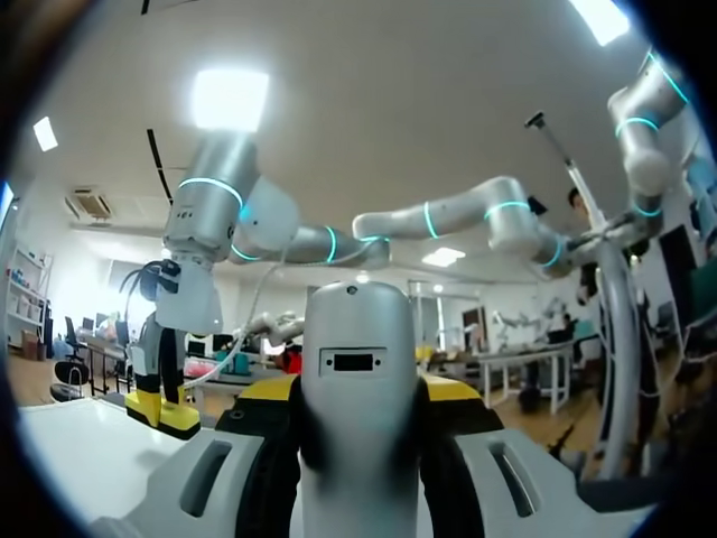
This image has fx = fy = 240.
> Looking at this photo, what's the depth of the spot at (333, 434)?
0.2 ft.
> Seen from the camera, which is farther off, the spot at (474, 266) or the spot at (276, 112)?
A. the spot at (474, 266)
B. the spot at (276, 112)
A
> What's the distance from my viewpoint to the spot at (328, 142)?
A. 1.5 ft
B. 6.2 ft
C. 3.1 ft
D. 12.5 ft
B
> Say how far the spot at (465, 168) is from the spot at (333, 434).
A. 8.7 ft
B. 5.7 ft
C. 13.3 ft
A
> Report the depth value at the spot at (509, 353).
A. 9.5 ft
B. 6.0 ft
A
